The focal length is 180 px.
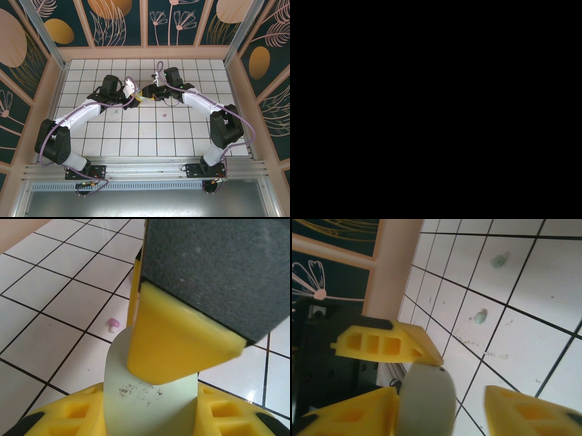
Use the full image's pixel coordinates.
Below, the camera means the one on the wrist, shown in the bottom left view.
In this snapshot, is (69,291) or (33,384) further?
(69,291)

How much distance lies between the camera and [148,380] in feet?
0.240

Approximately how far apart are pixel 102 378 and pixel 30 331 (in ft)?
0.517

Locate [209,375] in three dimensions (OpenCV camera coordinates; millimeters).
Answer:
(102, 73, 278)

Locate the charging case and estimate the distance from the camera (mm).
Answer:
[149, 400], 72 mm

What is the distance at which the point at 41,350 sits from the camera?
0.292 metres

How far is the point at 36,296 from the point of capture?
35.2cm

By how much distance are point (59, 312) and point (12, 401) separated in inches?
6.28

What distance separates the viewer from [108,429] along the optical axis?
72 millimetres

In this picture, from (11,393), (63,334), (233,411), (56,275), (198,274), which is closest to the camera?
(198,274)

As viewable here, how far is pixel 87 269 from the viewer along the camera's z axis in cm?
39.9

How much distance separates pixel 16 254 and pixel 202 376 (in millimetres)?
486

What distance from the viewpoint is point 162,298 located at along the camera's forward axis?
0.145ft

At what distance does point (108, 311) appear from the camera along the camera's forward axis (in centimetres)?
33.9

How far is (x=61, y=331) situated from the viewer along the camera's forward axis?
0.312 m

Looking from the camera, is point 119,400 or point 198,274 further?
point 119,400

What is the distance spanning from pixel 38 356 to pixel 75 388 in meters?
0.083

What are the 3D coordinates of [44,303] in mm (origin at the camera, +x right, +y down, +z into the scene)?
(-193, -48, 344)
